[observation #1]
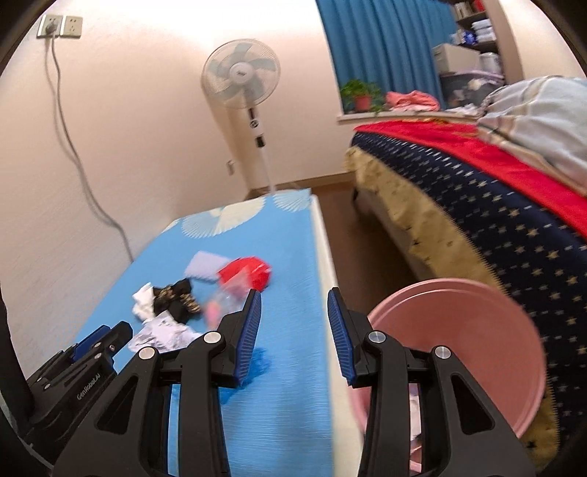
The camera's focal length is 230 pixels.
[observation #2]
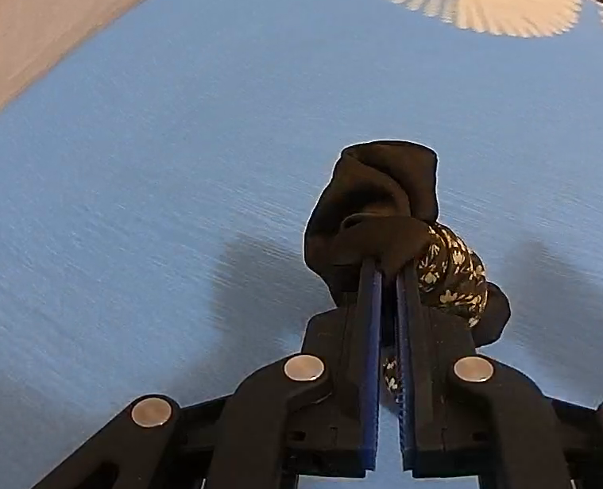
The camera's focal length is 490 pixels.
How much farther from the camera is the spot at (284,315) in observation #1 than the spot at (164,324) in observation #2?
9.2 centimetres.
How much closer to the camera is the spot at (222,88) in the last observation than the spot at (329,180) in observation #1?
136.5 centimetres.
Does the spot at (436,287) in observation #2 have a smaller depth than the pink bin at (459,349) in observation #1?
Yes.
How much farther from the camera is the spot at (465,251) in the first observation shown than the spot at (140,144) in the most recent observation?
6.8 centimetres.
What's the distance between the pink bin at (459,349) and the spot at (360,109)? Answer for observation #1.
179.3 centimetres.
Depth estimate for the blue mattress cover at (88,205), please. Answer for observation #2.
20.1 centimetres.
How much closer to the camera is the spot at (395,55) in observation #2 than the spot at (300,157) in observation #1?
122.9 centimetres.
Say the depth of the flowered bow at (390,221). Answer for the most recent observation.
12.5 centimetres.
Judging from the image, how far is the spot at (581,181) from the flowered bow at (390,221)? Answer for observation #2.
18.6 centimetres.
